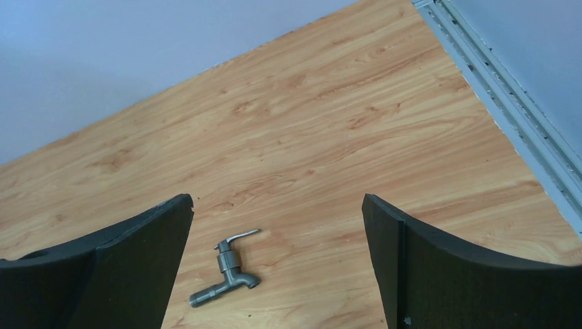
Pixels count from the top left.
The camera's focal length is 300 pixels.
<question>Range to the spot at pixel (159, 44)?</question>
<answer>roughly 59.2 centimeters</answer>
<question>Would you say the spot at pixel (421, 252) lies more than 4 centimeters from where the camera is?</question>
<answer>yes</answer>
<question>distance from camera to the spot at pixel (152, 295)?</question>
<answer>roughly 10.7 centimeters</answer>
<question>Nearer to camera: the spot at pixel (203, 54), or the spot at pixel (335, 152)?</question>
<answer>the spot at pixel (335, 152)</answer>
<question>depth of the spot at pixel (159, 163)</question>
<answer>roughly 58.8 centimeters</answer>
<question>In the actual world, the spot at pixel (451, 142) is how far from the spot at pixel (335, 152)?</question>
<answer>roughly 16.2 centimeters</answer>
<question>Determine whether the spot at pixel (451, 142) is located at a distance greater than 58 centimeters from the camera.</question>
<answer>no</answer>
